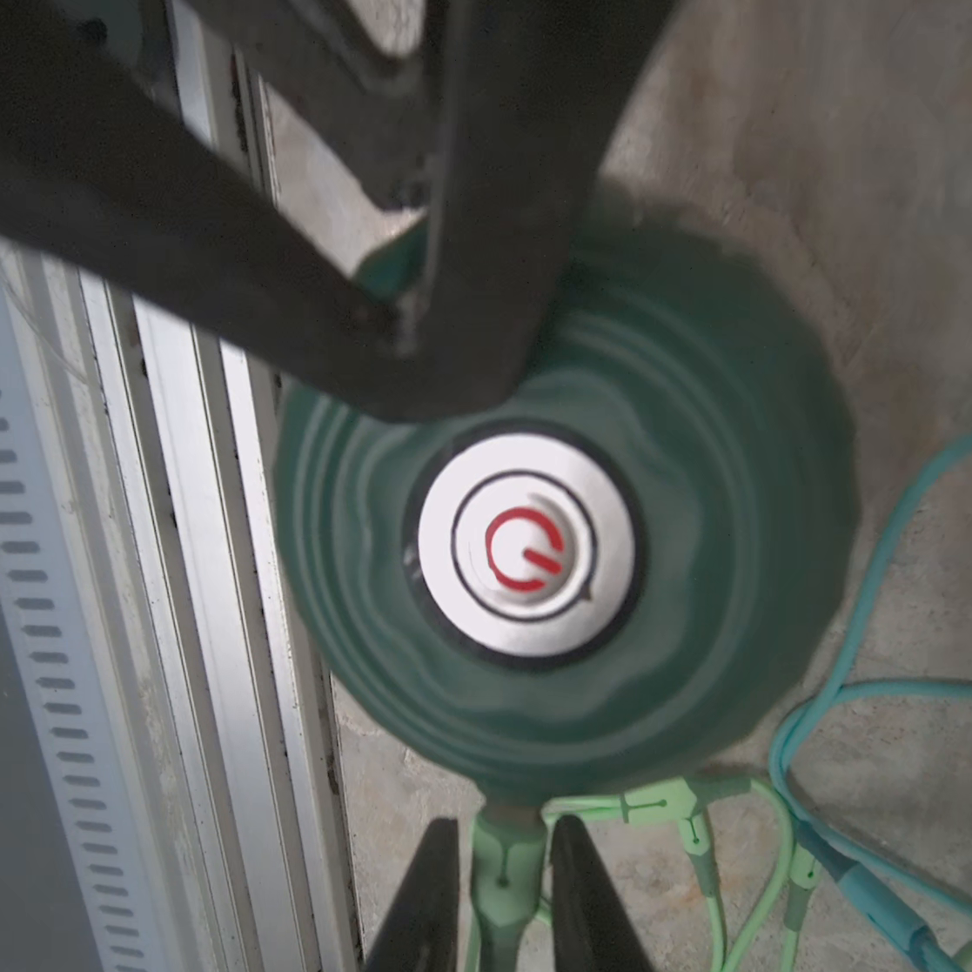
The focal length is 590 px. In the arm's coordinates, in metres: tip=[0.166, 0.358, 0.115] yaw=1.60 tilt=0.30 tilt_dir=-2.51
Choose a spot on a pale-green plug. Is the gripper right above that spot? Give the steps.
Pale-green plug: pixel (505, 868)
Spot straight below the gripper: (504, 845)
Error right in the image ≈ 0.001 m
Error up in the image ≈ 0.007 m (measured parallel to the ground, though from here the point appears below the landing spot)
Image right, in the arm's axes = (cos(yaw), sin(yaw)) = (cos(1.60), sin(1.60)) = (-0.029, 1.000)
Image up, in the arm's axes = (-sin(yaw), cos(yaw)) = (-1.000, -0.029)
Move = error right · image right + error up · image up = 0.001 · (-0.029, 1.000) + 0.007 · (-1.000, -0.029) = (-0.007, 0.001) m
New position = tip + move = (0.166, 0.358) + (-0.007, 0.001) = (0.159, 0.359) m
Distance to move = √((-0.007)² + 0.001²) = 0.007 m
Lined up (within 0.02 m)? 0.007 < 0.02, so yes
